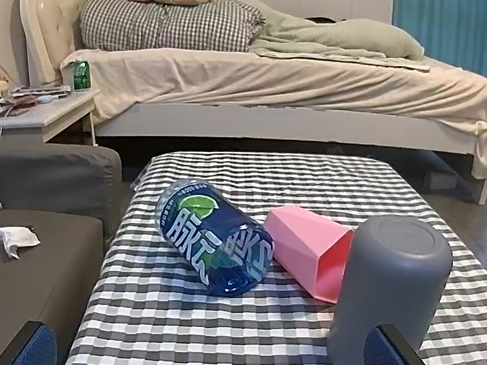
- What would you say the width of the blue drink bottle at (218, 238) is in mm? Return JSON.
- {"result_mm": 61}
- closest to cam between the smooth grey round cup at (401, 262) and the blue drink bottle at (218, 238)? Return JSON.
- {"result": "smooth grey round cup"}
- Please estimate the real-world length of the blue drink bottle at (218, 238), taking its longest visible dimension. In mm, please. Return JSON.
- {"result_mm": 119}
